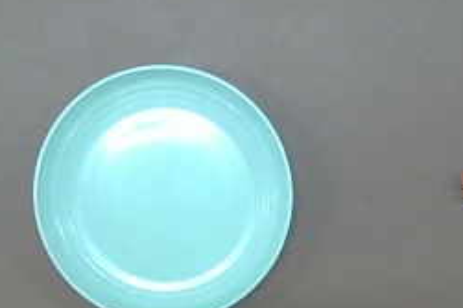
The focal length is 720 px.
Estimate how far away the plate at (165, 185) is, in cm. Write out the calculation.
Physical size ~ 19.7 cm
Edges: (34, 194), (292, 194)
Size in the image = 292 - 34 = 258 px
Depth = focal length * physical size / size in the image = 720 * 19.7 / 258 = 55.0 cm
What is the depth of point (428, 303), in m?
0.579
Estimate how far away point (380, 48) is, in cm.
55.7
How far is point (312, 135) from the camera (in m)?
0.564
